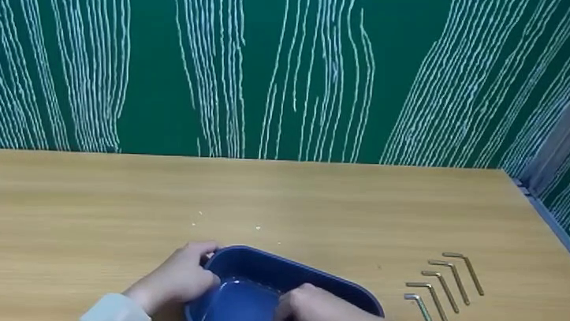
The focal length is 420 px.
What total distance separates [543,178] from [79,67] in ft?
3.159

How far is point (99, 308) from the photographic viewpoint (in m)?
0.420

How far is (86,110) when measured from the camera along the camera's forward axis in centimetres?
79.9

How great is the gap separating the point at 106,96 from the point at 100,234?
284 millimetres

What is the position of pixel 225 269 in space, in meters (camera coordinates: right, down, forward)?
(-0.085, 0.157, 0.586)

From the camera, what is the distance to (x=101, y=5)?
2.261 feet

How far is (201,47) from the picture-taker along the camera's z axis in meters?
0.753

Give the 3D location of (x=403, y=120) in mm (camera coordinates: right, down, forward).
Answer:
(229, -75, 897)

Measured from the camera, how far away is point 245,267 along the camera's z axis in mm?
589

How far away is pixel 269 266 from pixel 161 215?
247 millimetres

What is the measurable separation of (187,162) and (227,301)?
36.3 centimetres

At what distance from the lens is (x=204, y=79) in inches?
31.09

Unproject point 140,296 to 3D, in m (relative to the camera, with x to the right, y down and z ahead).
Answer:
(-0.169, 0.159, 0.455)

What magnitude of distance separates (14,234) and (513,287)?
0.814 metres

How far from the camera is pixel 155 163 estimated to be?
2.749 feet

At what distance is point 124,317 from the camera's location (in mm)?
421

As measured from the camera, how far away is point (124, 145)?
2.807 ft
